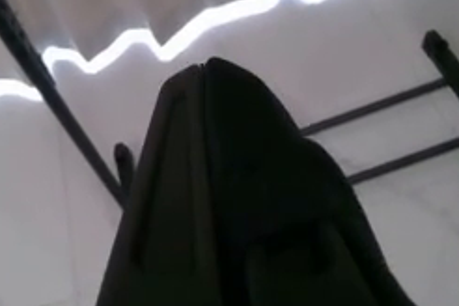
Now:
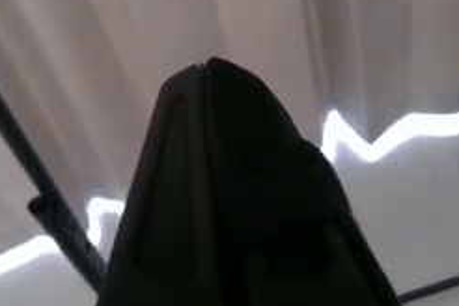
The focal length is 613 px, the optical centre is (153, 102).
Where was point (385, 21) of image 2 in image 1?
out of view
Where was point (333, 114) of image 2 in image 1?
out of view
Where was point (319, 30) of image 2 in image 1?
out of view
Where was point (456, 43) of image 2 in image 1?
out of view
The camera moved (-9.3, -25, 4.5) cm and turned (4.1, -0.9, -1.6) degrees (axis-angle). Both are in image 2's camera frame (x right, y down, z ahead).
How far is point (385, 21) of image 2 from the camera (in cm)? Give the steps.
In image 1: out of view, so can't triangulate
Depth ≈ 115.0 cm
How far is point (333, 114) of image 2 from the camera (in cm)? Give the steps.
In image 1: out of view, so can't triangulate
Depth ≈ 137.0 cm
